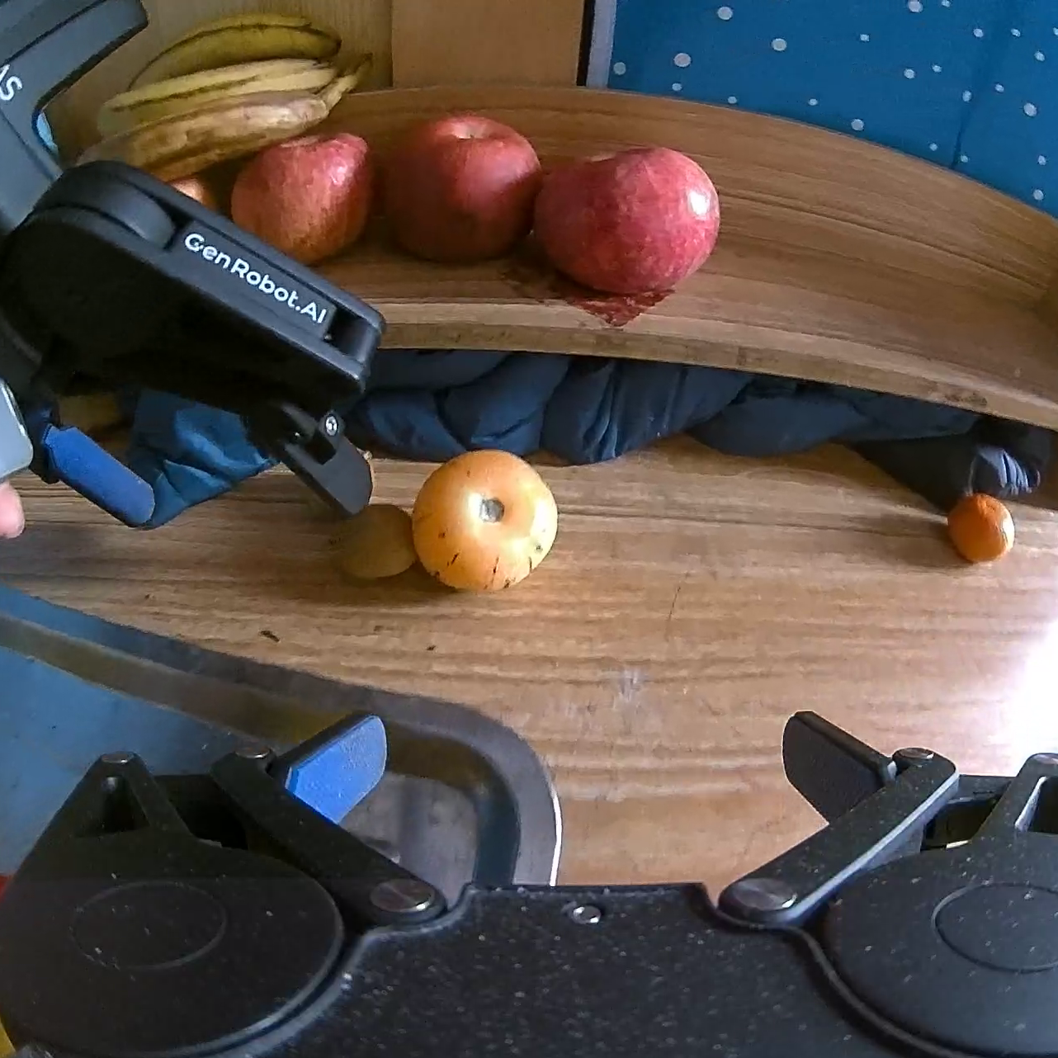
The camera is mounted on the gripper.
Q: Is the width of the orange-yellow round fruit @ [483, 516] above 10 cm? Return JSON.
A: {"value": false}
